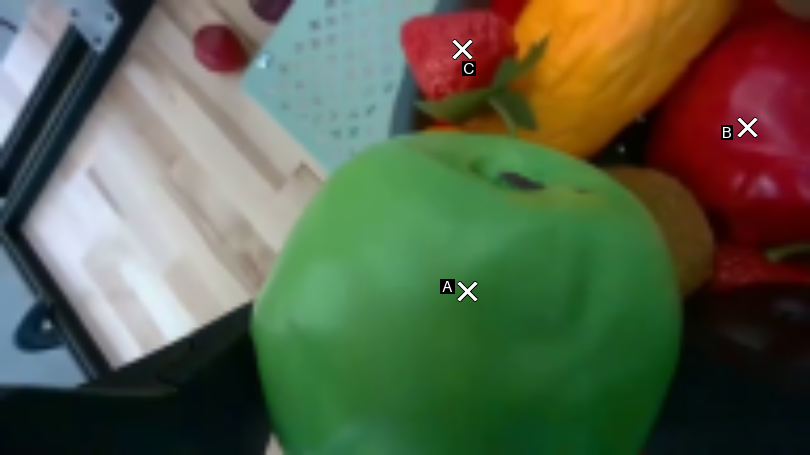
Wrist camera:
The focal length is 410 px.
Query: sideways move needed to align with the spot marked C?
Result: Estimate: 4 mm to the right.
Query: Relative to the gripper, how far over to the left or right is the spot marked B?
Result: I'd say 86 mm to the right.
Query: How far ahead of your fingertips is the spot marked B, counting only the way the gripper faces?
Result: Roughly 22 mm.
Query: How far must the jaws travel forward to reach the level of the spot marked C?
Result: Still 23 mm.
